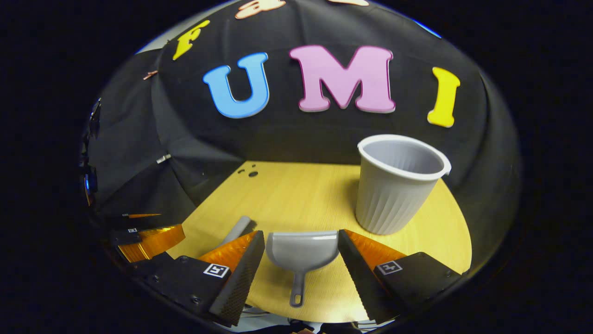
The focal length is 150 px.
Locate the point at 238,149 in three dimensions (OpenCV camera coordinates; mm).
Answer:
(-346, -141, 820)

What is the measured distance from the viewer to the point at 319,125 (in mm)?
626

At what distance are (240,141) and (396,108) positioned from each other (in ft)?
2.64

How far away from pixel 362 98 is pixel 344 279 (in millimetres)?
681

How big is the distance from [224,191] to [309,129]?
1.683 ft

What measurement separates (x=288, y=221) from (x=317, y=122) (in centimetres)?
47.1

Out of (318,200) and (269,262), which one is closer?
(269,262)

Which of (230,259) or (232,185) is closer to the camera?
(230,259)

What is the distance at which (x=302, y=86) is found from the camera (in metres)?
0.52

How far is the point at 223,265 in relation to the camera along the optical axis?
0.242 feet

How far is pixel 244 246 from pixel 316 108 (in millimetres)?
609

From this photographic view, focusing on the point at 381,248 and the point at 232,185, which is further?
the point at 232,185

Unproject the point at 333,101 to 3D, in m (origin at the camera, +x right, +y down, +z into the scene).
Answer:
(0.149, -0.322, 0.534)

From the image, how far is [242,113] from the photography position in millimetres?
648

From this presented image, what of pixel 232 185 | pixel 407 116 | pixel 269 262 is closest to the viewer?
pixel 269 262

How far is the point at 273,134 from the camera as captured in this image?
0.71 m

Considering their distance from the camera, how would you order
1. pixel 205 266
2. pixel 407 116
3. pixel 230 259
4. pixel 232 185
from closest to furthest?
pixel 205 266
pixel 230 259
pixel 407 116
pixel 232 185

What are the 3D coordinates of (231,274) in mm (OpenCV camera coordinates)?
(-41, 75, 64)

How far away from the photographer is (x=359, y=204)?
14.66 inches

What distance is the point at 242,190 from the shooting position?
2.053 ft

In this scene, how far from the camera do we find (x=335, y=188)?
22.67 inches

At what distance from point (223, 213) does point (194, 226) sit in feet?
0.48

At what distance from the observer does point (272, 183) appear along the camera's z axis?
2.142ft
